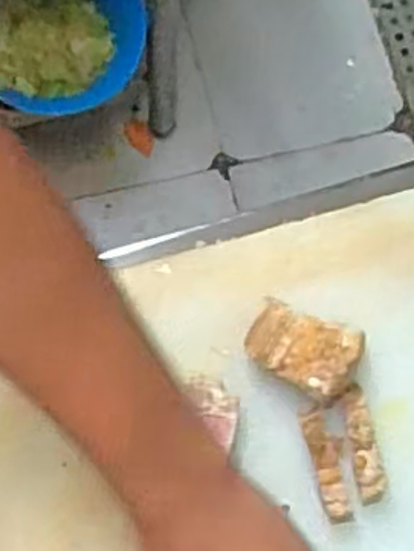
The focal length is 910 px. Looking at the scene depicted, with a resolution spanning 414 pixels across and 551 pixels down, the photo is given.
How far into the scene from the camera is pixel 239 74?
145.5 cm

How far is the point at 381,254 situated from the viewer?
1.766 feet

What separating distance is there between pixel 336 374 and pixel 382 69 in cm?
103.1

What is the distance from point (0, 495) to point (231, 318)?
0.160 meters

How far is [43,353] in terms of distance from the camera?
365mm

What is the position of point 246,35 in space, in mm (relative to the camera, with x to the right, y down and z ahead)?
(65, -394, 1470)

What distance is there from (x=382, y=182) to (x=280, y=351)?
146 millimetres

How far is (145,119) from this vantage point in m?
1.317

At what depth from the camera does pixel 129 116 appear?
1.296 meters

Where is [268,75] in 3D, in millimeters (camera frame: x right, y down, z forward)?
(98, -322, 1445)

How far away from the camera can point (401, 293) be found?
1.741 ft

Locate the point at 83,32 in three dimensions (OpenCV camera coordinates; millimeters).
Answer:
(-150, -295, 1087)

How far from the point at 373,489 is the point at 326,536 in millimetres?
52

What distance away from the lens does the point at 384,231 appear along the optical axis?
1.778 feet

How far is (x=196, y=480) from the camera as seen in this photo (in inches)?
15.91

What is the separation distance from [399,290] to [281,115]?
0.918 metres

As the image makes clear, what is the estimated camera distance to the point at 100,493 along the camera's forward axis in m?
0.500

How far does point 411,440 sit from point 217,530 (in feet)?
0.503
